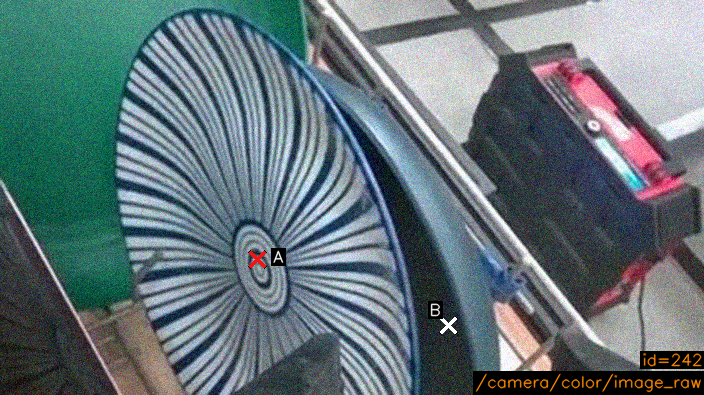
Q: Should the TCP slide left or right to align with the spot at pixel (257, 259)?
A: left
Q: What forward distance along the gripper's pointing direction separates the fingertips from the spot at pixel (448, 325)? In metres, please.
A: ~0.082m
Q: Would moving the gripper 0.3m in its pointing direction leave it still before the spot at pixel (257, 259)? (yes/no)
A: no
